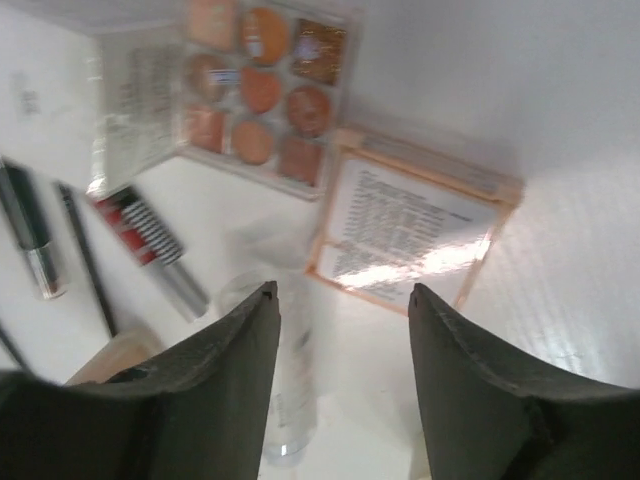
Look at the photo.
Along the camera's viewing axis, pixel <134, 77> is 14.5 centimetres out.
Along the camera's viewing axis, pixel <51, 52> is 13.1 centimetres out.
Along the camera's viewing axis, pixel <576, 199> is 14.4 centimetres out.
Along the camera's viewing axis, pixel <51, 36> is 12.9 centimetres out.
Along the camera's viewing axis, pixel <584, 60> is 12.3 centimetres out.
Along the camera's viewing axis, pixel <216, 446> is 7.6 centimetres out.
